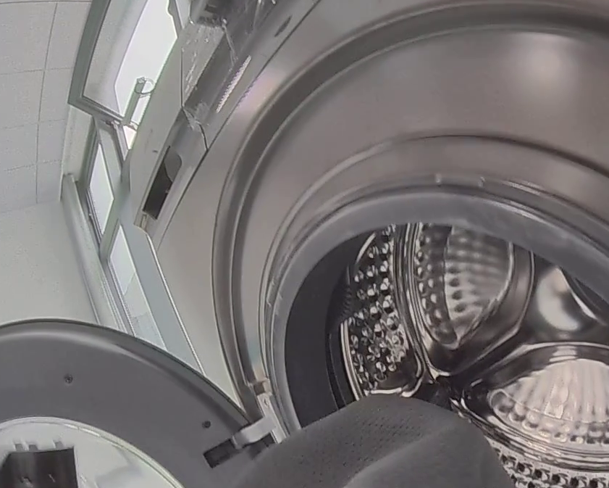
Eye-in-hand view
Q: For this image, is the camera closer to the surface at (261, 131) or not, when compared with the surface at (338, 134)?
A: No
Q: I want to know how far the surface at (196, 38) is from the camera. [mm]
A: 276 mm
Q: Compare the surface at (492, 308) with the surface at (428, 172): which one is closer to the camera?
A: The surface at (428, 172)
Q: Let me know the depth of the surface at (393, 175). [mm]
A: 173 mm
